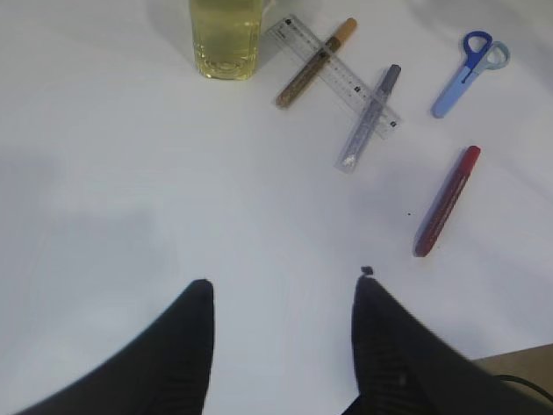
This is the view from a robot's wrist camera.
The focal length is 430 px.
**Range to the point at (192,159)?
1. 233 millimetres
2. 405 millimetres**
2

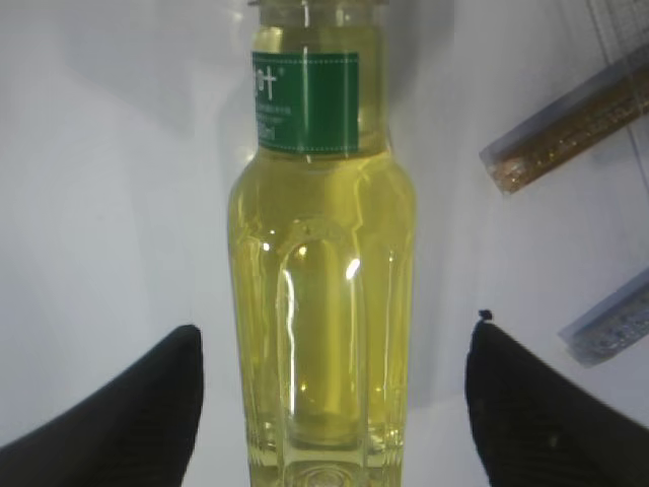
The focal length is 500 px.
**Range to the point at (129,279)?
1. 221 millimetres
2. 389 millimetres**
1

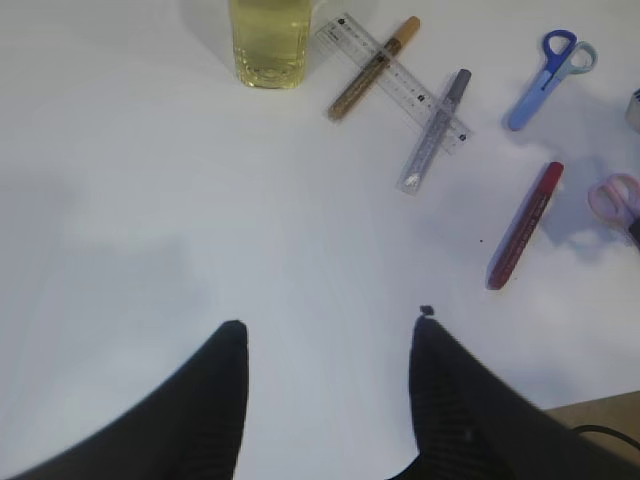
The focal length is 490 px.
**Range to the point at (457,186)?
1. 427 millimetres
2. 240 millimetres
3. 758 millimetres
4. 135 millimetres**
1

